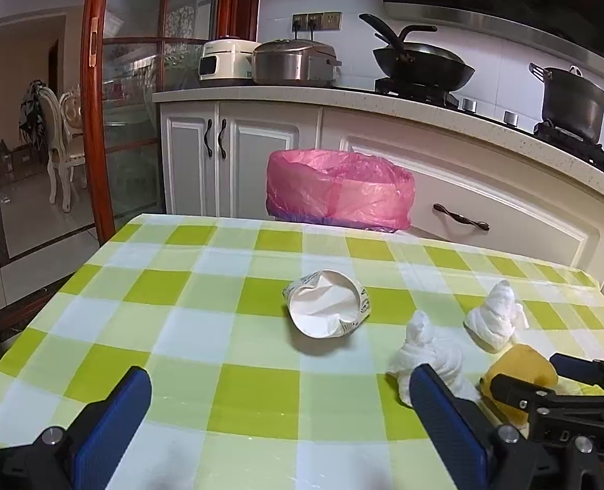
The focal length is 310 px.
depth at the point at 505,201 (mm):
527
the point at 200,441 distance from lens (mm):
151
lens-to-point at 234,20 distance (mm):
1300
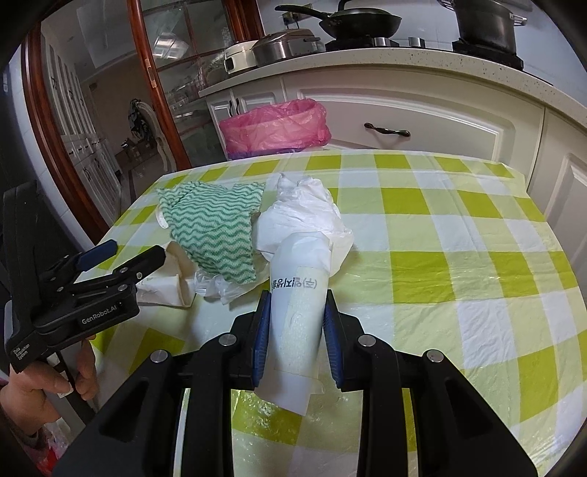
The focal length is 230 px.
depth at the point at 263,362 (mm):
82
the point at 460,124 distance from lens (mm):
318
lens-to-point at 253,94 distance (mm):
761
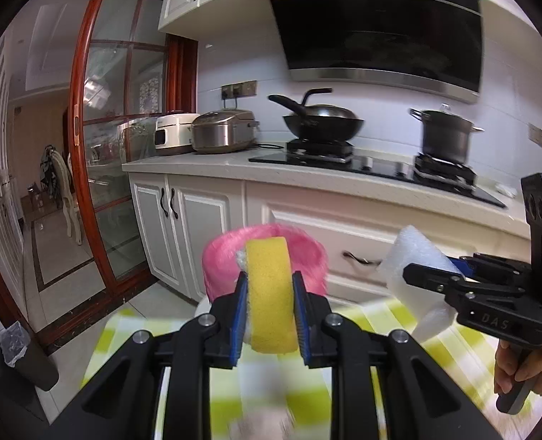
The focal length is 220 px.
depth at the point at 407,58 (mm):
571
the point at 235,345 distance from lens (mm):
67
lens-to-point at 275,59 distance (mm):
958
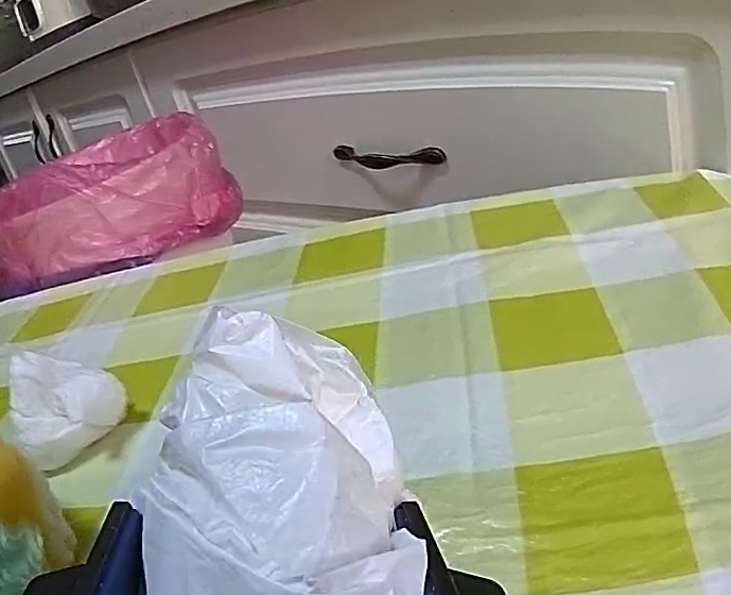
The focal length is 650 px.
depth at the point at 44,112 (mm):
1023
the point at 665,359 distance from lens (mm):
256
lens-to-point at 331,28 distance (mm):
549
